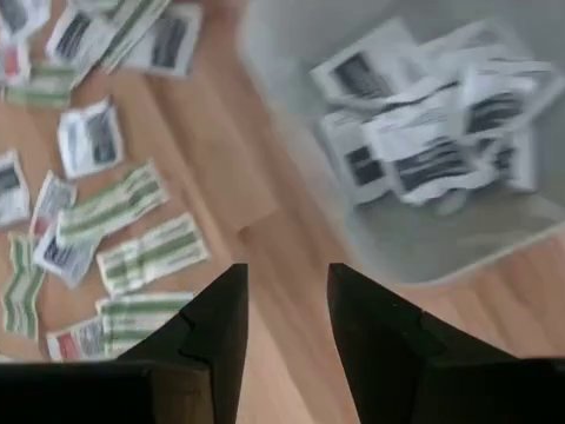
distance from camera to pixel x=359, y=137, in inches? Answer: approx. 8.5 in
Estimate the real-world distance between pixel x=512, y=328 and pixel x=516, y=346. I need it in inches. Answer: approx. 0.4 in
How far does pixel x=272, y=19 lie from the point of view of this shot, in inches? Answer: approx. 9.1 in
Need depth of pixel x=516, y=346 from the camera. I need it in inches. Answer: approx. 8.1 in
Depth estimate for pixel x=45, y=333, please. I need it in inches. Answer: approx. 11.0 in
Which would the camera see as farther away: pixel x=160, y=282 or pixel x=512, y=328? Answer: pixel x=160, y=282
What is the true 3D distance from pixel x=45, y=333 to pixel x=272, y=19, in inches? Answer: approx. 11.0 in
